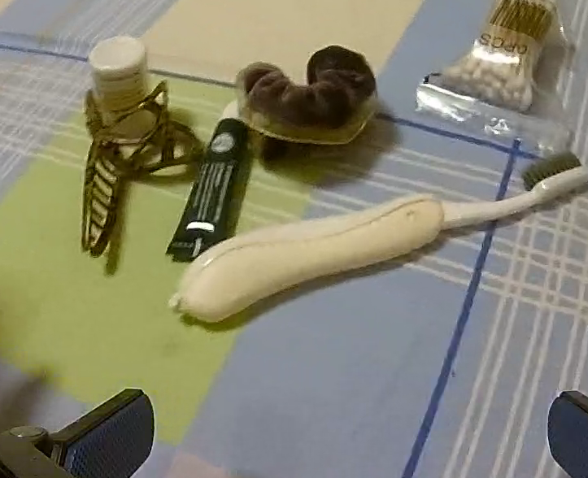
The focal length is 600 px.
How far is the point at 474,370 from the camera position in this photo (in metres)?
0.20

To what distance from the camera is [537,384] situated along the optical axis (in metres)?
0.20

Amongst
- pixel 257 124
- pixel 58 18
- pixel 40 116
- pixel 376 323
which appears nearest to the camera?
pixel 376 323

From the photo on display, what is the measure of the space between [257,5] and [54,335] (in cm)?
22.6

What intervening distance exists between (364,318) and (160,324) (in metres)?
0.08

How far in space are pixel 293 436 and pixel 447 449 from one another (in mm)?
52

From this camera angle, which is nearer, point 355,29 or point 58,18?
point 355,29

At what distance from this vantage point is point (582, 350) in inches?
8.02

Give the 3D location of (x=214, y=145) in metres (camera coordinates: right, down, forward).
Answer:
(-0.036, -0.041, 0.266)

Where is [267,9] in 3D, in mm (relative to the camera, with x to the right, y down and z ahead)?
(-18, -137, 345)

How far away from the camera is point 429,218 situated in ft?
0.76

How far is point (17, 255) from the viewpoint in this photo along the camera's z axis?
26.0cm

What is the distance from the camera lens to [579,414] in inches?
4.52

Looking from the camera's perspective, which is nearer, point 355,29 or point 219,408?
point 219,408

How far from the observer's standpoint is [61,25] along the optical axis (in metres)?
0.37

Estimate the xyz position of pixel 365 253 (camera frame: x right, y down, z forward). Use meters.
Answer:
(0.027, 0.005, 0.227)

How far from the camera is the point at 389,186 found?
25.9cm

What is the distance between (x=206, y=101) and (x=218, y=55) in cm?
3.7

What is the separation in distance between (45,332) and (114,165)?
86 millimetres

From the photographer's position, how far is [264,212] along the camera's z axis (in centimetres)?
25.8

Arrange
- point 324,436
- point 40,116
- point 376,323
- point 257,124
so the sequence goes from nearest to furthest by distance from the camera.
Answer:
point 324,436 → point 376,323 → point 257,124 → point 40,116

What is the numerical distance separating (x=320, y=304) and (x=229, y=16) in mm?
202

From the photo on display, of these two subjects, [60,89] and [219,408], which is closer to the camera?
[219,408]
